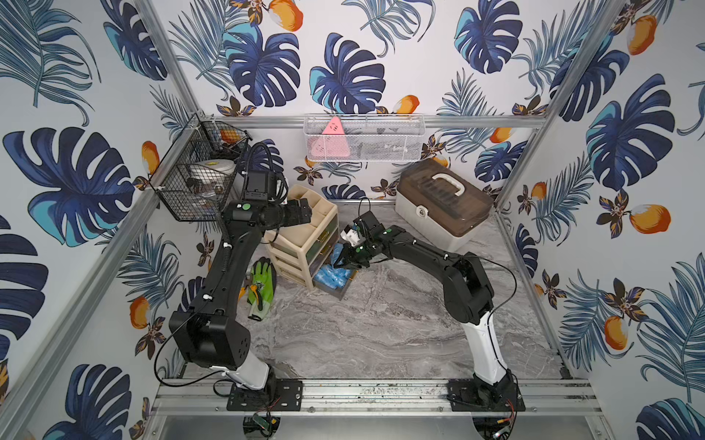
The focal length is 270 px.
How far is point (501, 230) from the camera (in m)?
1.171
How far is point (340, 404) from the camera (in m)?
0.751
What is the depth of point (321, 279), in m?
0.945
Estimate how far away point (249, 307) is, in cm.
91.3
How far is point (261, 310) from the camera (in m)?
0.905
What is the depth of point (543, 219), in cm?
98.5
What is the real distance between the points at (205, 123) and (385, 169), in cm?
68.7
